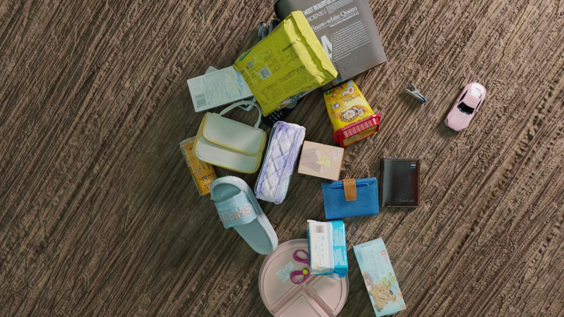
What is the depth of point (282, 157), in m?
0.918
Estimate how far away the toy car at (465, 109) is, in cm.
95.4
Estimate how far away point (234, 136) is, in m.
0.948
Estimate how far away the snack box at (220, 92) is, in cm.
99.8
